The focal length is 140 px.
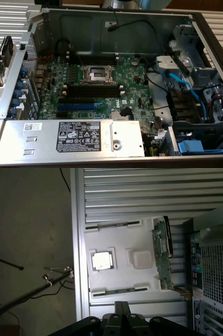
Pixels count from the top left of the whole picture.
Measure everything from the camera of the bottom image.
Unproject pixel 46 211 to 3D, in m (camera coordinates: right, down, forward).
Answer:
(-0.594, -0.384, 1.251)

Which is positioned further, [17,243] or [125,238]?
[17,243]

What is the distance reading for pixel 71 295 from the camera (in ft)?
4.081

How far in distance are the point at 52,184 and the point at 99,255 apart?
121.8cm

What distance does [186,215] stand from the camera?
0.367 metres

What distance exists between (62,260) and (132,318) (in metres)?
1.225

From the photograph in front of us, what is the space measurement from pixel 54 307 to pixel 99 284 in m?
1.104

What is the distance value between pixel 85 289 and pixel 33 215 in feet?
3.888

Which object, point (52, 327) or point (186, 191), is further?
point (52, 327)

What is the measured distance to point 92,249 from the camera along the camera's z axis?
36.1 centimetres

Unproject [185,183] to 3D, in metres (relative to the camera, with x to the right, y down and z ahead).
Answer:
(0.200, -0.191, 0.368)

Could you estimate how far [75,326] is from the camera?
0.297ft

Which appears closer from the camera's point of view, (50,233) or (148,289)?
(148,289)

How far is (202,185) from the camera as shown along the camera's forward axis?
36.7cm

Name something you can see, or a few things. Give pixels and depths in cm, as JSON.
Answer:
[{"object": "larger green circuit card", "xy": [162, 255], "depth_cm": 30.8}, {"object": "white moulded plastic tray", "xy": [132, 237], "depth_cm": 36.1}, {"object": "square silver processor chip", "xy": [101, 260], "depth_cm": 34.8}, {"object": "ram", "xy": [120, 291], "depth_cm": 34.9}]

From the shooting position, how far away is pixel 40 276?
1.248 metres

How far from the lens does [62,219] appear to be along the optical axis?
48.82 inches

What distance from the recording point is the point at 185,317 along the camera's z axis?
1.201 ft
